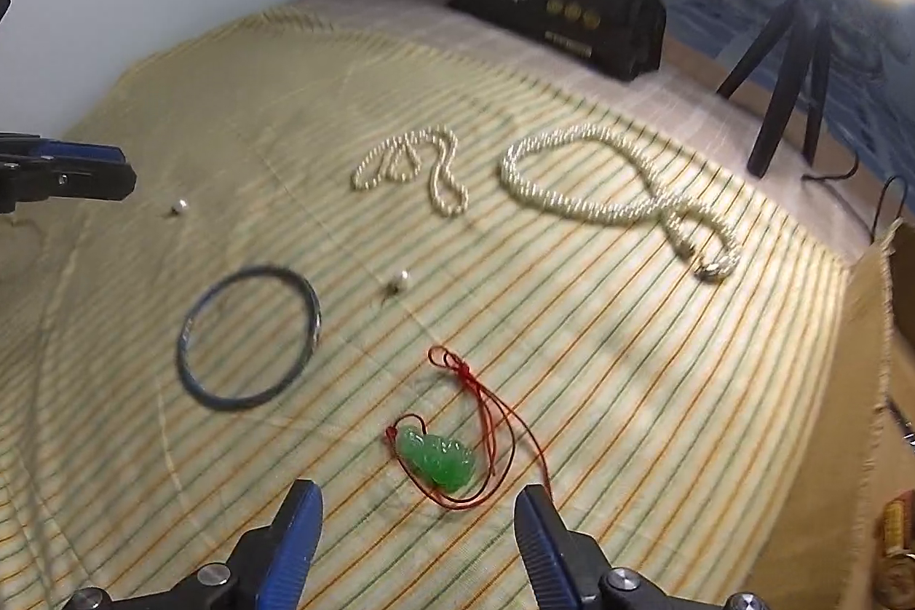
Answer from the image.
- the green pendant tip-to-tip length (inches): 1.2
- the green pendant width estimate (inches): 0.6
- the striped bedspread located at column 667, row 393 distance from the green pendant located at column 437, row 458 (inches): 3.9
